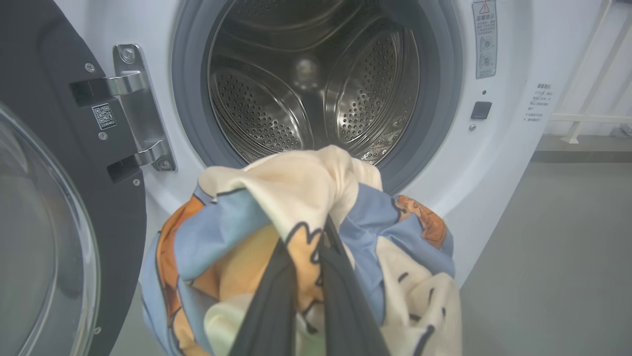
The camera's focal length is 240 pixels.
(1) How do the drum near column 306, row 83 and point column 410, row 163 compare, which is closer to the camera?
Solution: point column 410, row 163
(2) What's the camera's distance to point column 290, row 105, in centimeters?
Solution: 65.2 centimeters
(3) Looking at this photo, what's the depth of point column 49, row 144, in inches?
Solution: 7.0 inches
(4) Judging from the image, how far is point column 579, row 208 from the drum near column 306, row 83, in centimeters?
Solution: 120.3 centimeters
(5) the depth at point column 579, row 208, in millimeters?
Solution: 934 millimeters
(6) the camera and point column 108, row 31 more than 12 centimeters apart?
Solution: yes
